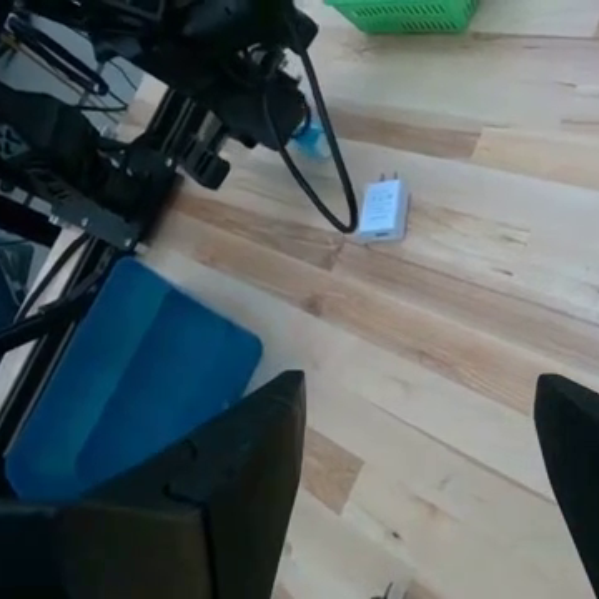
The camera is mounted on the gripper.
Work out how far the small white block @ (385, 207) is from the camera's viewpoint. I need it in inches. 18.5 in
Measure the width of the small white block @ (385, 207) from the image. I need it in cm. 4.1 cm
